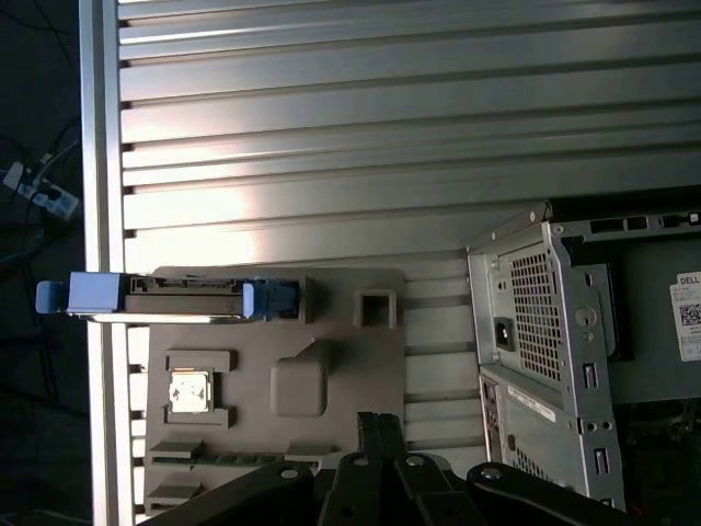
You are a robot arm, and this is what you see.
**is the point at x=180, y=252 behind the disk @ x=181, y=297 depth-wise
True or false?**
True.

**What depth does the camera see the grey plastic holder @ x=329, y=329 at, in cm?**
~36.7 cm.

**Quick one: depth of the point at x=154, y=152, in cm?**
~39.0 cm.

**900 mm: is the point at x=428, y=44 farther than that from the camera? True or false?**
False.

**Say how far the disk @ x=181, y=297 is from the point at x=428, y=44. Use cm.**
~31.5 cm.

